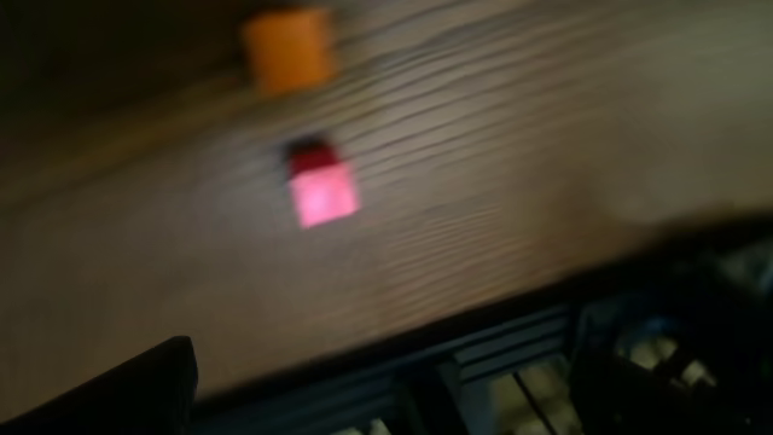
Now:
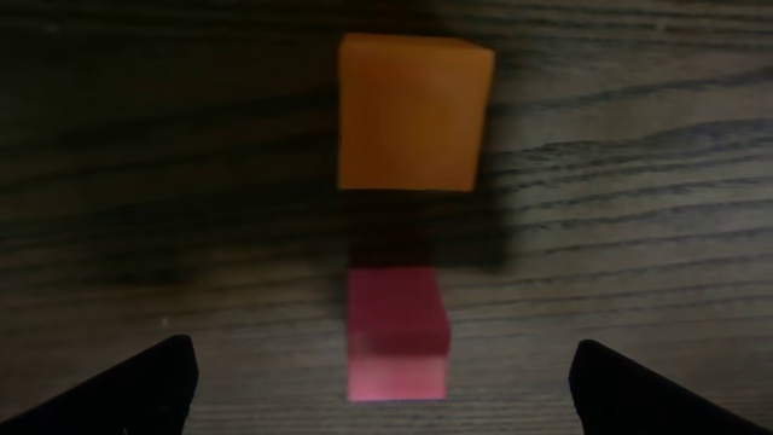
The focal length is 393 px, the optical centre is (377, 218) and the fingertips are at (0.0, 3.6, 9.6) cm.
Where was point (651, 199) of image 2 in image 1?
[448, 74]
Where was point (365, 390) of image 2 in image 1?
[309, 202]
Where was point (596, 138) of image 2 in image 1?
[401, 46]
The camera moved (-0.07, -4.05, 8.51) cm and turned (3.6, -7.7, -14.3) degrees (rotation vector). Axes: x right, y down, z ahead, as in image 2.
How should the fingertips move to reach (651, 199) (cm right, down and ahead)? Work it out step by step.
In image 1: (448, 74)
Lens distortion: small
Without the rotation = (448, 74) rotated by (-3.6, 7.7, 14.3) degrees = (533, 125)
Disparity in x = 533 − 651 = -118 px
Pixels from centre = 533 − 377 = 156 px
Depth = (focal length × move right − pixels from centre × move ahead) ÷ disparity = (393 × (-0.07) − 156 × 8.51) ÷ (-118) = (-27.51 − 1327.56) ÷ (-118) = -1355.07 ÷ (-118) = 11.5 cm
Right of the camera = (x − centre x) × depth ÷ focal length = (651 − 377) × 11.5 ÷ 393 = 8.0 cm
Down from the camera = (y − centre y) × depth ÷ focal length = (199 − 218) × 11.5 ÷ 393 = -0.6 cm
Offset = (right, down, depth) − fingertips = (8.0, -0.6, 11.5) − (0.0, 3.6, 9.6) = (8.0, -4.2, 1.9) cm
Is that point where the fingertips would close? no
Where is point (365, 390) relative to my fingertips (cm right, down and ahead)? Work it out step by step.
In image 1: (309, 202)
Lens distortion: small
Without the rotation = (309, 202) rotated by (-3.6, 7.7, 14.3) degrees = (365, 217)
Disparity in y = 217 − 390 = -173 px
Pixels from centre = 217 − 218 = -1 px
Depth = (focal length × move down − pixels from centre × move ahead) ÷ disparity = (393 × (-4.05) − (-1) × 8.51) ÷ (-173) = (-1591.65 − (-8.51)) ÷ (-173) = -1583.14 ÷ (-173) = 9.2 cm
Right of the camera = (x − centre x) × depth ÷ focal length = (365 − 377) × 9.2 ÷ 393 = -0.3 cm
Down from the camera = (y − centre y) × depth ÷ focal length = (390 − 218) × 9.2 ÷ 393 = 4.0 cm
Offset = (right, down, depth) − fingertips = (-0.3, 4.0, 9.2) − (0.0, 3.6, 9.6) = (-0.3, 0.4, -0.4) cm
Is that point where the fingertips would close? yes
